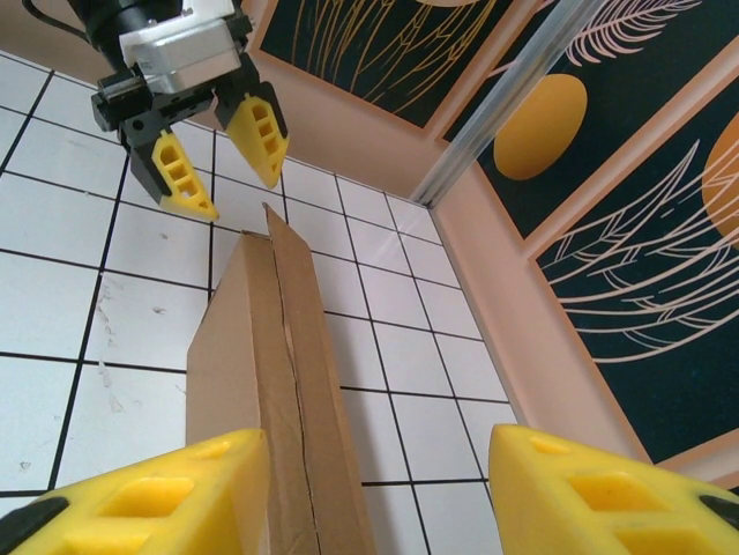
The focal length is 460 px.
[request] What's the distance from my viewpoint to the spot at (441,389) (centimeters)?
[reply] 56.1 centimeters
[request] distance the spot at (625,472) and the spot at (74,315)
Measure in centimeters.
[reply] 42.4 centimeters
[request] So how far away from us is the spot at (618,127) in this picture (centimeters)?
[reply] 60.9 centimeters
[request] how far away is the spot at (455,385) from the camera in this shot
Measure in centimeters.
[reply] 57.7 centimeters
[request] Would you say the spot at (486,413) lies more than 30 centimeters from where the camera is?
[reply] yep
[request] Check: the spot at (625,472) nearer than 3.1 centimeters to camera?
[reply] nope
